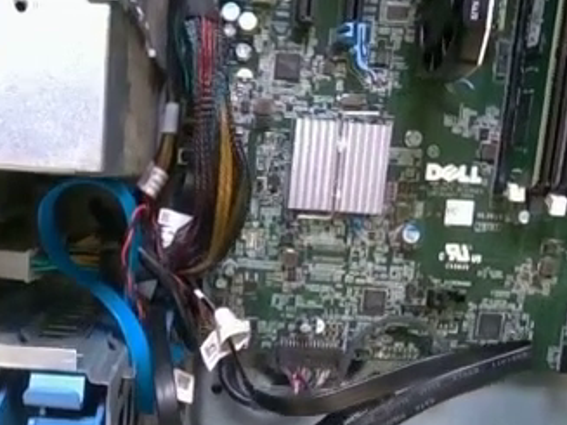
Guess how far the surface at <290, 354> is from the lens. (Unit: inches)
Roughly 13.0 in.
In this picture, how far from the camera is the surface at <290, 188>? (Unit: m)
Around 0.322 m.
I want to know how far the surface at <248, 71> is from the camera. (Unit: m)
The camera is 0.320 m from the surface at <248, 71>.
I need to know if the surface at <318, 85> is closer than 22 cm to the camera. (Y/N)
N
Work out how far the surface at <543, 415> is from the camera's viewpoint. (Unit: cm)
Approximately 36.2 cm.
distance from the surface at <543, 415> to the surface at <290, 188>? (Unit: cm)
Straight line: 18.0 cm.
